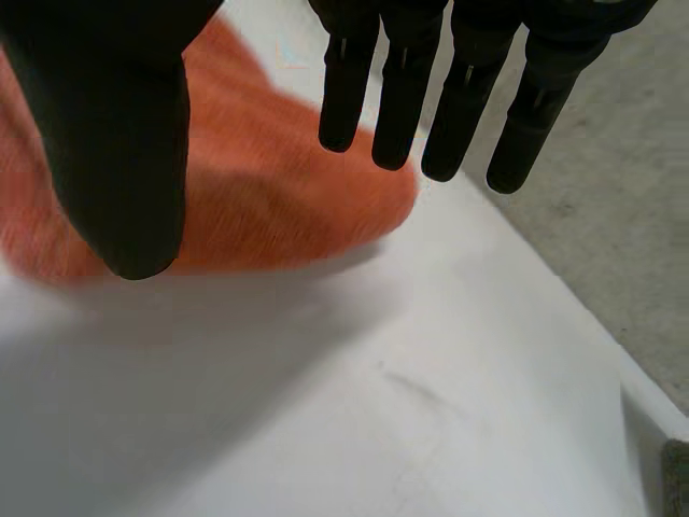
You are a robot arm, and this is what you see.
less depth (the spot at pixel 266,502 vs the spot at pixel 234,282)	the spot at pixel 266,502
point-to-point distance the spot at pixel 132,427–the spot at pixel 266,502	1.9 inches
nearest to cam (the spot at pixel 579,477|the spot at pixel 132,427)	the spot at pixel 132,427
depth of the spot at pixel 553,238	25.1 inches
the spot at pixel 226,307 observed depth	7.2 inches
